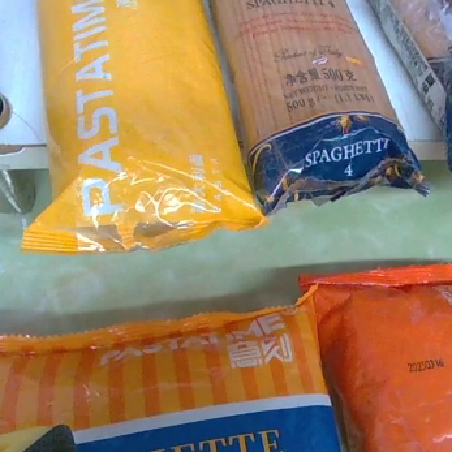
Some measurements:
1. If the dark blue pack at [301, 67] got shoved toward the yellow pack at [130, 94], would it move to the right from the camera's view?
no
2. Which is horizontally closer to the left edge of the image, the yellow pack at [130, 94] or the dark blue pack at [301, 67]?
the yellow pack
